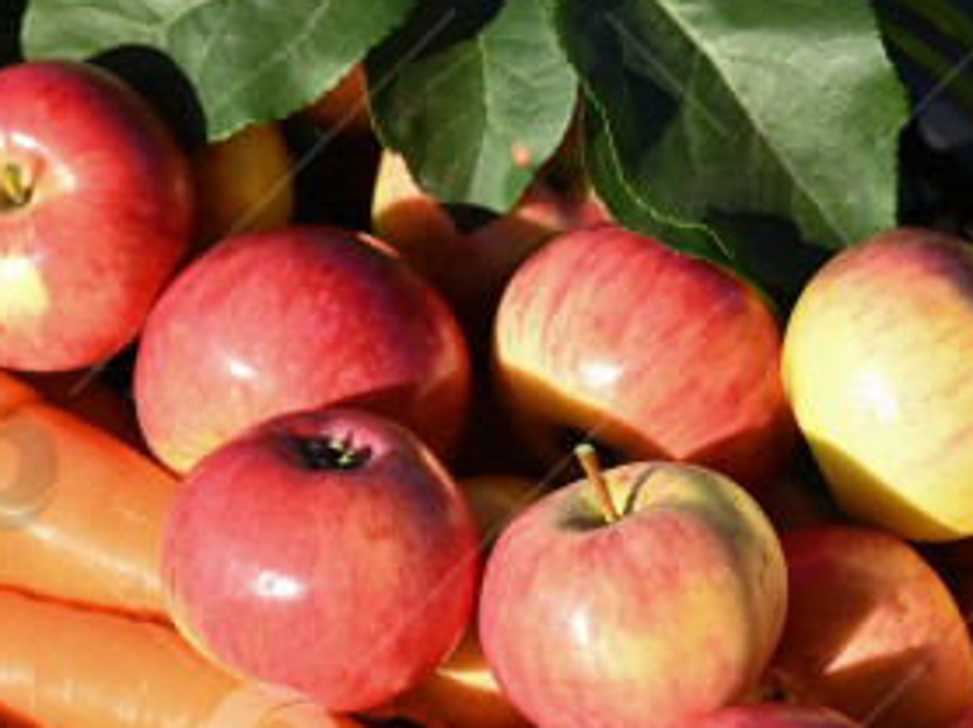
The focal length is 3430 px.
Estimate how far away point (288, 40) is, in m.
0.717
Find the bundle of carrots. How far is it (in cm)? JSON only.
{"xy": [85, 708], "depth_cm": 72.6}
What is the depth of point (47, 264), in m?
0.713
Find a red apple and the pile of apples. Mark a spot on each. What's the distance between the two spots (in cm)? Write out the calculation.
Red apple: pixel (299, 344), depth: about 69.1 cm
Pile of apples: pixel (593, 537), depth: about 64.7 cm
Gap in the image plane: about 6.9 cm
Depth gap = 69.1 - 64.7 = 4.4 cm
Total distance = sqrt(gap in the image plane^2 + depth gap^2) = sqrt(6.9^2 + 4.4^2) = 8.2 cm
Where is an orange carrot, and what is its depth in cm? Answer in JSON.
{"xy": [96, 691], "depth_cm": 72.7}
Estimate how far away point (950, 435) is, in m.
0.683
